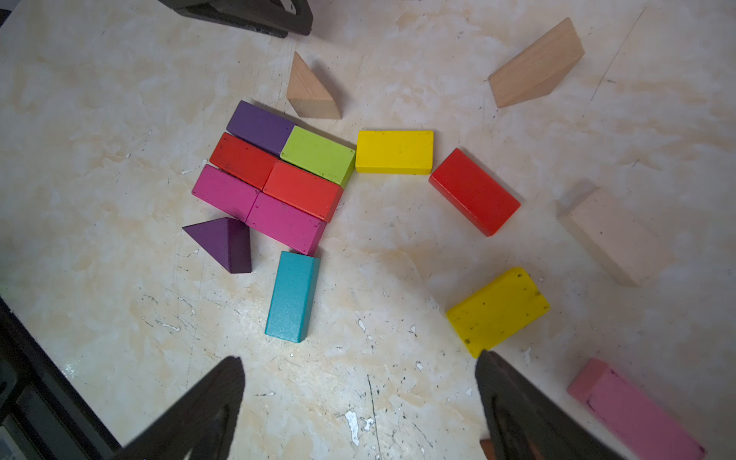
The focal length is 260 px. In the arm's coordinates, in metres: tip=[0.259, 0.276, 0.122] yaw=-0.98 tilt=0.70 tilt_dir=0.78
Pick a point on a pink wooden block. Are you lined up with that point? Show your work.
Pink wooden block: pixel (634, 419)
Going straight down, the gripper lands at: (382, 324)
Error right in the image: about 0.153 m
Error up in the image: about -0.045 m
Image right, in the arm's axes = (cos(yaw), sin(yaw)) = (cos(-0.98), sin(-0.98)) = (0.557, -0.830)
Image up, in the arm's axes = (-sin(yaw), cos(yaw)) = (0.830, 0.557)
Move = error right * image right + error up * image up = 0.153 * (0.557, -0.830) + (-0.045) * (0.830, 0.557) = (0.048, -0.152) m
New position = tip + move = (0.259, 0.276) + (0.048, -0.152) = (0.307, 0.124) m
Length of the move = sqrt(0.048^2 + (-0.152)^2) = 0.159 m
Lined up (within 0.02 m)? 0.159 >= 0.02, so no
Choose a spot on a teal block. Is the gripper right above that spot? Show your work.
Teal block: pixel (287, 324)
Going straight down, the gripper lands at: (382, 324)
Error right in the image: about -0.071 m
Error up in the image: about 0.000 m
Image right, in the arm's axes = (cos(yaw), sin(yaw)) = (cos(-0.98), sin(-0.98)) = (0.557, -0.830)
Image up, in the arm's axes = (-sin(yaw), cos(yaw)) = (0.830, 0.557)
Move = error right * image right + error up * image up = -0.071 * (0.557, -0.830) + 0.000 * (0.830, 0.557) = (-0.040, 0.059) m
New position = tip + move = (0.259, 0.276) + (-0.040, 0.059) = (0.219, 0.335) m
Length of the move = sqrt((-0.040)^2 + 0.059^2) = 0.071 m
Lined up (within 0.02 m)? 0.071 >= 0.02, so no
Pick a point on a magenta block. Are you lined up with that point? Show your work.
Magenta block: pixel (218, 189)
Going straight down, the gripper lands at: (382, 324)
Error right in the image: about -0.141 m
Error up in the image: about 0.104 m
Image right, in the arm's axes = (cos(yaw), sin(yaw)) = (cos(-0.98), sin(-0.98)) = (0.557, -0.830)
Image up, in the arm's axes = (-sin(yaw), cos(yaw)) = (0.830, 0.557)
Move = error right * image right + error up * image up = -0.141 * (0.557, -0.830) + 0.104 * (0.830, 0.557) = (0.008, 0.175) m
New position = tip + move = (0.259, 0.276) + (0.008, 0.175) = (0.267, 0.451) m
Length of the move = sqrt(0.008^2 + 0.175^2) = 0.175 m
Lined up (within 0.02 m)? 0.175 >= 0.02, so no
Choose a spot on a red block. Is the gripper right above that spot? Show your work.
Red block: pixel (484, 202)
Going straight down, the gripper lands at: (382, 324)
Error right in the image: about 0.078 m
Error up in the image: about 0.084 m
Image right, in the arm's axes = (cos(yaw), sin(yaw)) = (cos(-0.98), sin(-0.98)) = (0.557, -0.830)
Image up, in the arm's axes = (-sin(yaw), cos(yaw)) = (0.830, 0.557)
Move = error right * image right + error up * image up = 0.078 * (0.557, -0.830) + 0.084 * (0.830, 0.557) = (0.113, -0.018) m
New position = tip + move = (0.259, 0.276) + (0.113, -0.018) = (0.372, 0.258) m
Length of the move = sqrt(0.113^2 + (-0.018)^2) = 0.114 m
Lined up (within 0.02 m)? 0.114 >= 0.02, so no
